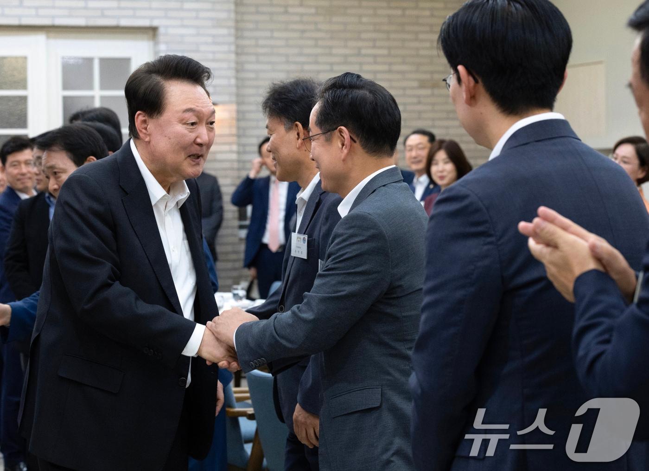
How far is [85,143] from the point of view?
10.2 feet

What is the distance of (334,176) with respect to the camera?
2113 mm

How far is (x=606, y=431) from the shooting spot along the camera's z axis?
51.0 inches

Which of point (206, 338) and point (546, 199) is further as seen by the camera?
point (206, 338)

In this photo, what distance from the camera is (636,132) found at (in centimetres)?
795

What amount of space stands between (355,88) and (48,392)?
1.18 meters

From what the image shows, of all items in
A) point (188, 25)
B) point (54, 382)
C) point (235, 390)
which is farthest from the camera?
point (188, 25)

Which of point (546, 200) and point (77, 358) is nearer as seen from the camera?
point (546, 200)

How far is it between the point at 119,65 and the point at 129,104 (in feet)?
21.5

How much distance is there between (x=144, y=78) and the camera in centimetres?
219

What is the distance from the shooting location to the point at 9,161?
5160mm

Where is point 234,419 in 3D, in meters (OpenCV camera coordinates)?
(-0.43, 0.87, 3.53)

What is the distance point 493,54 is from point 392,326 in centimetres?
82

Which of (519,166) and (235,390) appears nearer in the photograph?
(519,166)

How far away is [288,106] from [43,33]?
6506 millimetres

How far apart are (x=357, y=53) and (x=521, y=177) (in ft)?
27.3

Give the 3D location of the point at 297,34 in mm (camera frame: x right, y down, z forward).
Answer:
(-326, -2459, 9102)

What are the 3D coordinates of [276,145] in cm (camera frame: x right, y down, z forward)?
(-17, -33, 270)

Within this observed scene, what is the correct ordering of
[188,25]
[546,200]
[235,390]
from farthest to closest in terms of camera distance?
[188,25] → [235,390] → [546,200]

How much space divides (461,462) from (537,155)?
0.57m

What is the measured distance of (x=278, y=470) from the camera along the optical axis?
10.1 ft

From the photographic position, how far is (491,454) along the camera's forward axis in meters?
1.32

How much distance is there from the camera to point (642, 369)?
104 centimetres
